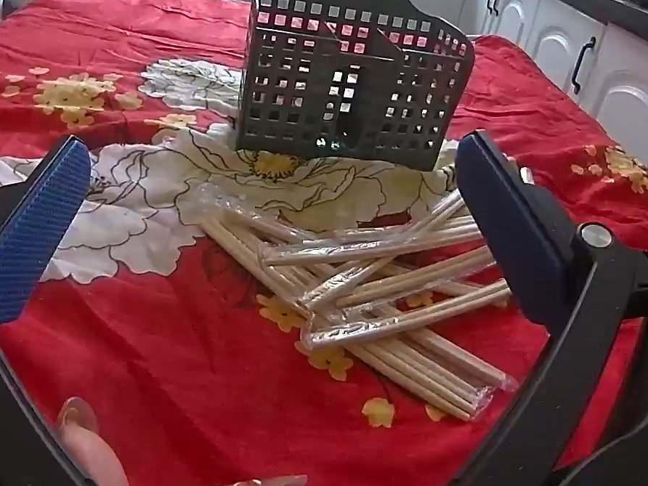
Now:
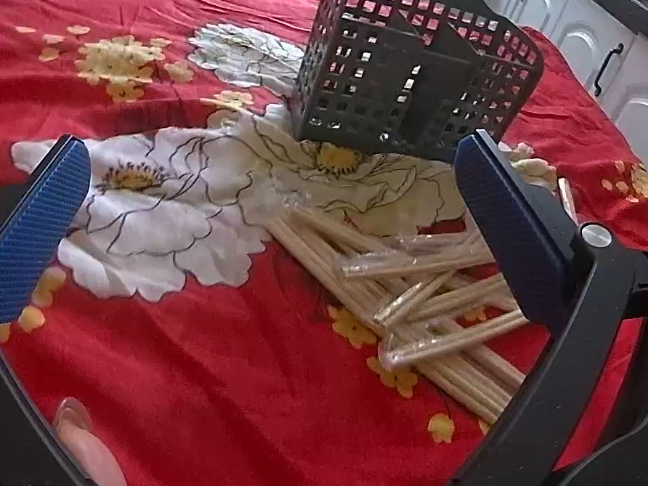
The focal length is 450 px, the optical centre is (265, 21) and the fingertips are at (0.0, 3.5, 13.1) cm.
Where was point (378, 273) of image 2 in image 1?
[302, 258]
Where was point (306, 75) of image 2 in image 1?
[241, 93]
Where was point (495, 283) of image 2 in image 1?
[440, 270]
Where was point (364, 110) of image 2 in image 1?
[296, 118]
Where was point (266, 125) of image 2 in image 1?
[204, 138]
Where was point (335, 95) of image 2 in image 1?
[266, 105]
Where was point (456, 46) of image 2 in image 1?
[387, 50]
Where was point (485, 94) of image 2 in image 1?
[420, 91]
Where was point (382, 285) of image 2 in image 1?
[311, 272]
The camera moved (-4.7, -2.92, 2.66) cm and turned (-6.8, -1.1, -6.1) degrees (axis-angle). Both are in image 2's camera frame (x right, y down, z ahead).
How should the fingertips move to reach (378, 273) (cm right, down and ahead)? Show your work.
Match in image 1: (302, 258)
Lens distortion: too large to triangulate
Depth ≈ 20.1 cm
Right of the camera ≈ 5.9 cm
Down from the camera ≈ 13.1 cm
From the fingertips = (right, down, depth) − fingertips = (5.9, 13.1, 20.1) − (0.0, 3.5, 13.1) = (5.9, 9.6, 7.0) cm
Between the fingers? no
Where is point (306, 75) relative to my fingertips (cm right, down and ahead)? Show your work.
Match in image 1: (241, 93)
Lens distortion: small
Without the rotation = (241, 93) rotated by (6.8, 1.1, 6.1) degrees = (245, 37)
Disparity in x = 245 − 306 = -61 px
Pixels from centre = 245 − 265 = -20 px
Depth = (focal length × move right − pixels from centre × move ahead) / disparity = (450 × (-4.7) − (-20) × 2.66) / (-61) = (-2115 − (-53.2)) / (-61) = -2061.8 / (-61) = 33.8 cm
Right of the camera = (x − centre x) × depth / focal length = (306 − 265) × 33.8 / 450 = 3.1 cm
Down from the camera = (y − centre y) × depth / focal length = (75 − 21) × 33.8 / 450 = 4.1 cm
From the fingertips = (right, down, depth) − fingertips = (3.1, 4.1, 33.8) − (0.0, 3.5, 13.1) = (3.1, 0.6, 20.7) cm
Between the fingers? no
